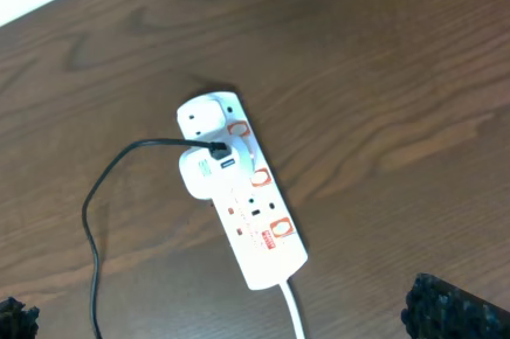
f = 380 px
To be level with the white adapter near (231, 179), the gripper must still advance 25.7 centimetres.
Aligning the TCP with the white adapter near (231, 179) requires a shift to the right.
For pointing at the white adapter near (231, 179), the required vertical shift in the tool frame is down.
